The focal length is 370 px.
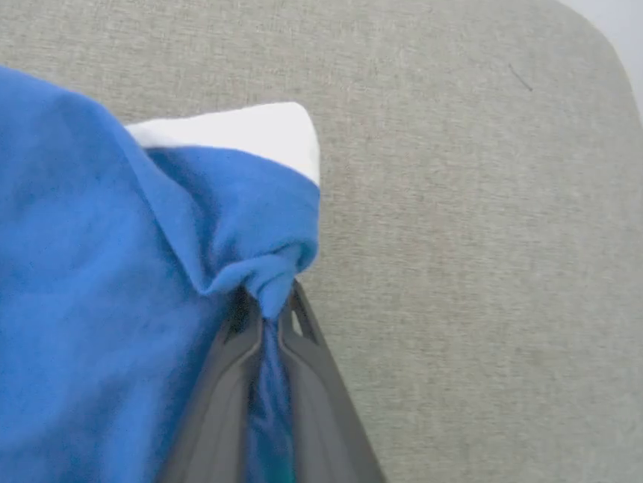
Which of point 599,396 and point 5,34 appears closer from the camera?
point 5,34

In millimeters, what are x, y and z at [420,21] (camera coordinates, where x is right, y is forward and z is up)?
(61, 241, 140)

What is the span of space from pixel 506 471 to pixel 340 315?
10.3 cm

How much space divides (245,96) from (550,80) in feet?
0.698

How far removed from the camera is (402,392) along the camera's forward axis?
0.553ft

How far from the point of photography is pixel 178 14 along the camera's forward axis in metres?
0.185

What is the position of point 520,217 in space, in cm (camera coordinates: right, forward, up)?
(10.8, 21.7, 1.3)

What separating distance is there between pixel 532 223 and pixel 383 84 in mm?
113

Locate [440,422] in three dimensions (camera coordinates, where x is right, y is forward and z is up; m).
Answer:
(0.052, 0.171, -0.080)

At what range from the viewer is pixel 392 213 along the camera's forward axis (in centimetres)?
19.1

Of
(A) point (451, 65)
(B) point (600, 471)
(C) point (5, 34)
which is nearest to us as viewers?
(C) point (5, 34)

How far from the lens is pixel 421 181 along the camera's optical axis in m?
0.202

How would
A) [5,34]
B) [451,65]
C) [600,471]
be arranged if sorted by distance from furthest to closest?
1. [451,65]
2. [600,471]
3. [5,34]

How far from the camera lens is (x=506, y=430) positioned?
0.180 metres

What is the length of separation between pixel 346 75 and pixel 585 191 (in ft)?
0.528

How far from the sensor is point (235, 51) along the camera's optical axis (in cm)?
18.9

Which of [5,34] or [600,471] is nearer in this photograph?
[5,34]

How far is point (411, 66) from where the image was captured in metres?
0.225

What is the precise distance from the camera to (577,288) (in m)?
0.216

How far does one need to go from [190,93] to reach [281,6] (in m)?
0.082

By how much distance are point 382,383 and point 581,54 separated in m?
0.288

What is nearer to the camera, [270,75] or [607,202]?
[270,75]

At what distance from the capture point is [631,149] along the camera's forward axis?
272 millimetres
